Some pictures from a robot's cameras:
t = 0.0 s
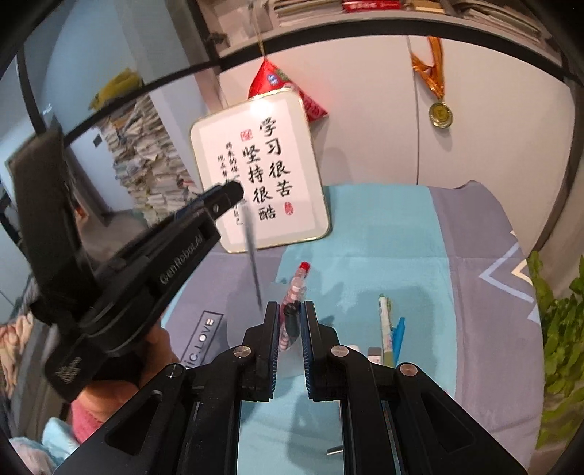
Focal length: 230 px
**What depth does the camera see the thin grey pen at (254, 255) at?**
37.4cm

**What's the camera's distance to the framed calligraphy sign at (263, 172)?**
33.0cm

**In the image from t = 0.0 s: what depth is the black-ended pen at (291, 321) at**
13.1cm

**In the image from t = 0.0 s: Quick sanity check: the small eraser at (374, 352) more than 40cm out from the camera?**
no

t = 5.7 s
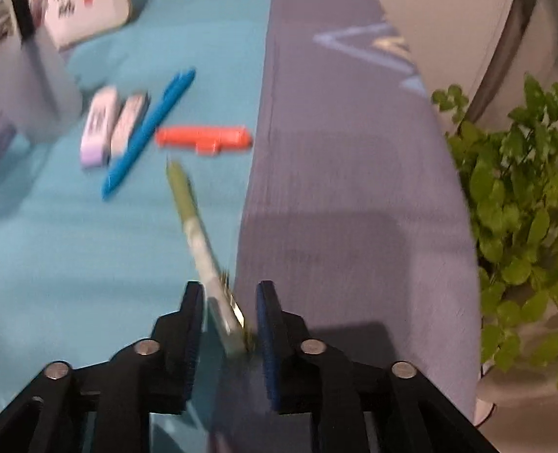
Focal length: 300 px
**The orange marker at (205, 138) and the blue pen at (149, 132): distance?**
4.8cm

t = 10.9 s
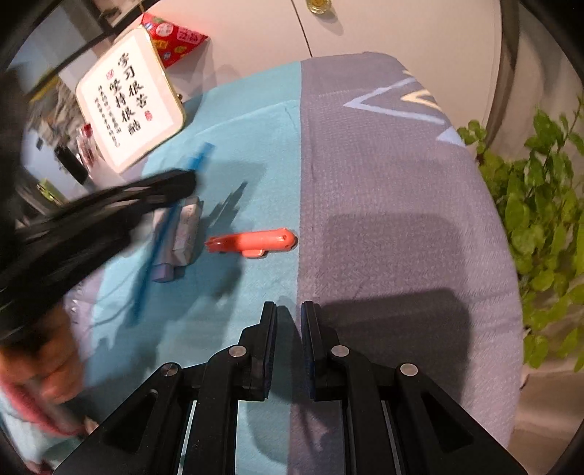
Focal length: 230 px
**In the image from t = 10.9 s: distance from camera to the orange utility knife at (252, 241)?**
15.0cm

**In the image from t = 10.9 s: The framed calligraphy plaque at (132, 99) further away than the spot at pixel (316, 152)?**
yes

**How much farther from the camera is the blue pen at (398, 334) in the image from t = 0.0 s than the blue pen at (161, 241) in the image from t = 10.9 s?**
4.4cm

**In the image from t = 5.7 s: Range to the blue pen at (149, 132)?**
20.0cm

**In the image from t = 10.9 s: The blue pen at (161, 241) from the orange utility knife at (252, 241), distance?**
9.4cm

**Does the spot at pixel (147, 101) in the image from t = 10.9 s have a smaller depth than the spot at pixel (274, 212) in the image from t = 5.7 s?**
no

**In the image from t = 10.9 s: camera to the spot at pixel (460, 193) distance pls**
12.7cm

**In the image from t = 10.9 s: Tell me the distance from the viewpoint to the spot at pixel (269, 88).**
27.3cm

